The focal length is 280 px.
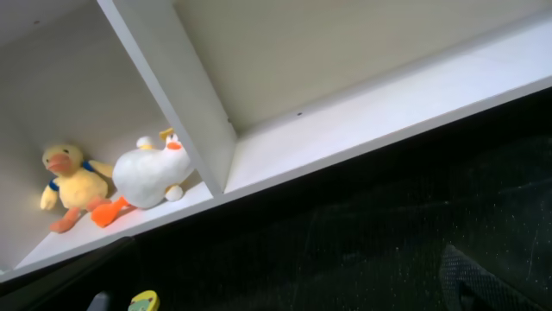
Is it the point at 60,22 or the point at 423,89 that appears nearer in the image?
the point at 423,89

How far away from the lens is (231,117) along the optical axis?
48.9 cm

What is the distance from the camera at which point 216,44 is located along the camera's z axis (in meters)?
0.435

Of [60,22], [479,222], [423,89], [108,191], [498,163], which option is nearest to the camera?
[479,222]

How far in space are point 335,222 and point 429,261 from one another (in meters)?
0.112

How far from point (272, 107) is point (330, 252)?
27.0 centimetres

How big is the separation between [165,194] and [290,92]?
0.259 m

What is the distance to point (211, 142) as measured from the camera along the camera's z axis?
347 mm

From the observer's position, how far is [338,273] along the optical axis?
284mm

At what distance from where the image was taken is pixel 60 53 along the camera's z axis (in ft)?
1.316

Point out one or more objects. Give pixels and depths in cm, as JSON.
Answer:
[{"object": "yellow duck", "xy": [69, 186], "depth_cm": 42.7}]

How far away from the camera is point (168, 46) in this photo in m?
0.325

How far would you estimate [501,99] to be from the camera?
0.282m

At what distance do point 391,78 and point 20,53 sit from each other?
0.545 metres

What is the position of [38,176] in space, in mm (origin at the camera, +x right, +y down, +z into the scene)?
(-379, 30, 450)

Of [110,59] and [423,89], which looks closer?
[423,89]

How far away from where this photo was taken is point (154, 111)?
1.453ft

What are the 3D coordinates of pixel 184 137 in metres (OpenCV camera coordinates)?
(-0.093, -0.021, 0.290)
